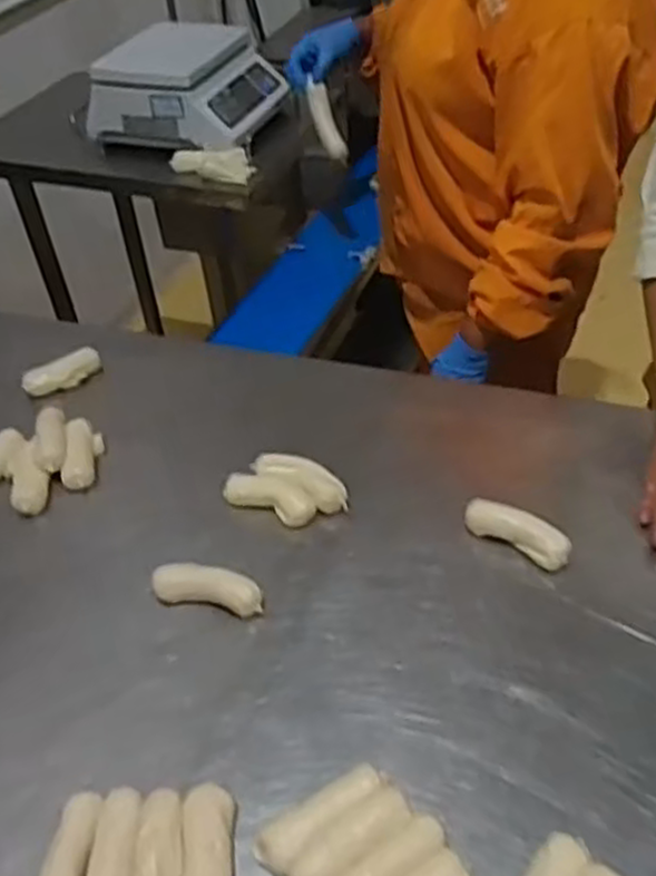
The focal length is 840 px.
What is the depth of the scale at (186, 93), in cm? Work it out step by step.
Edges: (90, 87), (289, 87)
Actual size ≈ 33.5 cm
Size in the image = 289 − 90 = 199 px
Depth = focal length × actual size ÷ size in the image = 840 × 33.5 ÷ 199 = 141.4 cm
